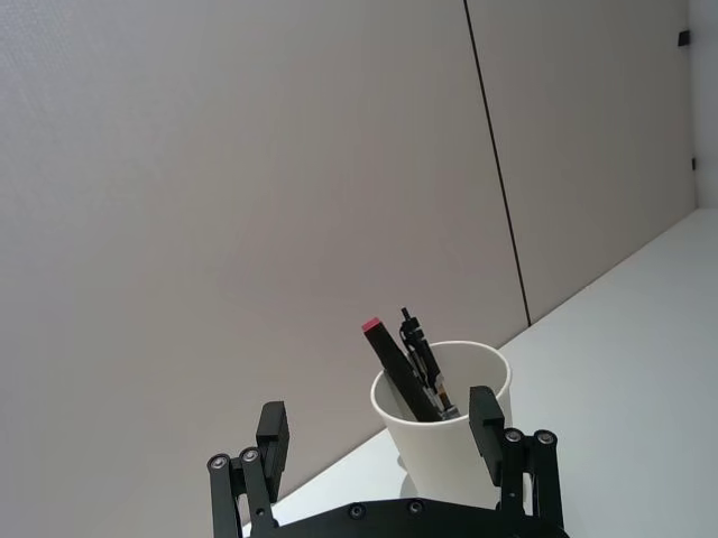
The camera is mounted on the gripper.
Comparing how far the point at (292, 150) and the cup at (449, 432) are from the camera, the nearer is the cup at (449, 432).
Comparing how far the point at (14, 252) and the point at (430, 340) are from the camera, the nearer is the point at (14, 252).
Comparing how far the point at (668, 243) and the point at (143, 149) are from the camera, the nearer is the point at (143, 149).
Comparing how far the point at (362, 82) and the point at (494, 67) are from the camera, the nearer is the point at (362, 82).
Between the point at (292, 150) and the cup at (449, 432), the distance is 236 mm.
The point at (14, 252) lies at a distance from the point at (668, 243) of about 732 mm.
